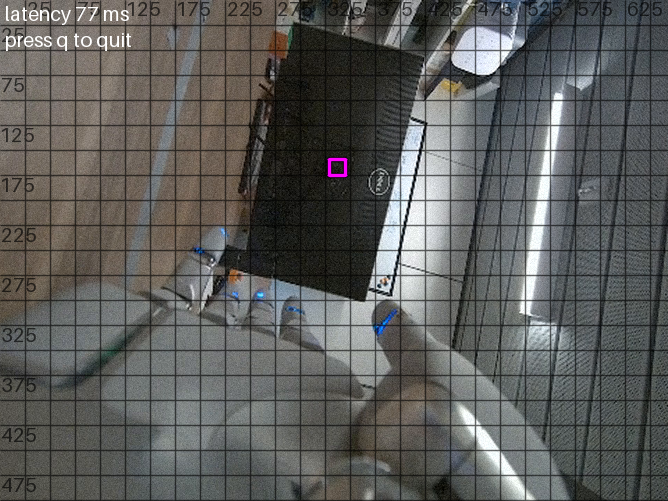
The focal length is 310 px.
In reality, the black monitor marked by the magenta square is 350 mm wide.
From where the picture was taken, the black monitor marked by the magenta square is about 810 mm away.
